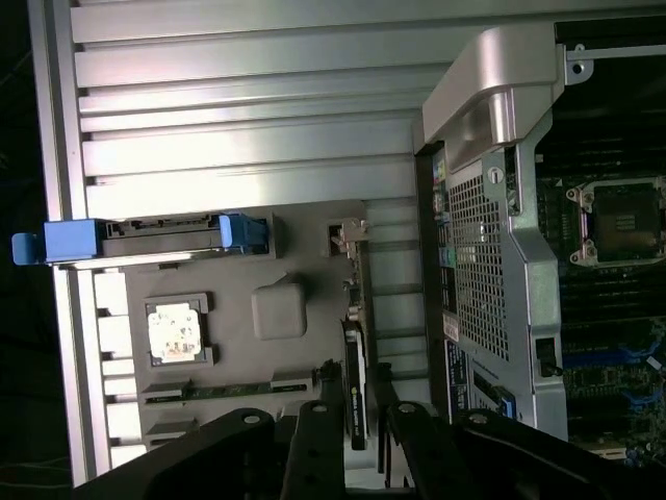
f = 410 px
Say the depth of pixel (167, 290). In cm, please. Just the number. 36.6
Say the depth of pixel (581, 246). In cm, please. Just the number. 35.5
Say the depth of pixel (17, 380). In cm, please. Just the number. 121.6
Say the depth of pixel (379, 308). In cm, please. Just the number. 37.7
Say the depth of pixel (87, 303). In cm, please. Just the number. 37.0
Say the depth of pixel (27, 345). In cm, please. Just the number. 117.7
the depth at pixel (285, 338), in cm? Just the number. 23.1
